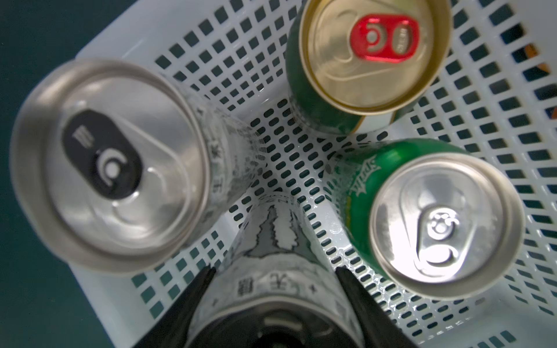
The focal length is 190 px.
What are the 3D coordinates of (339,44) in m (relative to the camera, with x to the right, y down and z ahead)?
(0.025, -0.045, 0.075)

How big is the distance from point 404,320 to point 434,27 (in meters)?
0.229

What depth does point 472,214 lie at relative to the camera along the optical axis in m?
0.072

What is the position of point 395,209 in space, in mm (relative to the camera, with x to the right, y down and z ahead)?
(46, 15, 76)

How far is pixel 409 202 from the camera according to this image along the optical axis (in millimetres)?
75

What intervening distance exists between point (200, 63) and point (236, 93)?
0.141 feet

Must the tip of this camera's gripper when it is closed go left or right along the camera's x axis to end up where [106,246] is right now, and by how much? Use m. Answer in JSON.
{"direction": "left", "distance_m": 0.049}

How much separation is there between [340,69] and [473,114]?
103 mm

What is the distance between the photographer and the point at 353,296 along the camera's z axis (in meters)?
0.063

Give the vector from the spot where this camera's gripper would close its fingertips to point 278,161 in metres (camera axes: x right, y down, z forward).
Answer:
(0.002, -0.057, 0.097)

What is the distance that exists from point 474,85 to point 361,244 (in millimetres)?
101

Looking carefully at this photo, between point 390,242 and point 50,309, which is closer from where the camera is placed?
point 390,242

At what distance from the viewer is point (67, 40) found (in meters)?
0.212

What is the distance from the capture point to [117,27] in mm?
96

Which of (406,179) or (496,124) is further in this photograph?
(496,124)

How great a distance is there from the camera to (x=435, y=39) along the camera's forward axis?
0.073 m

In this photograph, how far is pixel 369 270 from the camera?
18.9 cm

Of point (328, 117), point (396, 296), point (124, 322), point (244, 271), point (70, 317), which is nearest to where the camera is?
point (244, 271)

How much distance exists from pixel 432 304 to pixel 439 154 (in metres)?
0.191

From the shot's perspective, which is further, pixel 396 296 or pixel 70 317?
pixel 70 317

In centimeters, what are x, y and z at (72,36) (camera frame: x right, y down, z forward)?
(-22.1, -13.4, 21.1)

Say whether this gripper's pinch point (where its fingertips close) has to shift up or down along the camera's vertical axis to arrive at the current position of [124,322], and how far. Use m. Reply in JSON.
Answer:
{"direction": "down", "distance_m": 0.029}

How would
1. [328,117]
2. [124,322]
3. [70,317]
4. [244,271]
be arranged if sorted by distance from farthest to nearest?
[70,317] > [124,322] > [328,117] > [244,271]

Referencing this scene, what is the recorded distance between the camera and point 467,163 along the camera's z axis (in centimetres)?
7.0

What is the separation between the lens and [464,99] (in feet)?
0.387

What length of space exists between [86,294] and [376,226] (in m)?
0.155

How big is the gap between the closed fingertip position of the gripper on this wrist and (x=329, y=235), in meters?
0.110
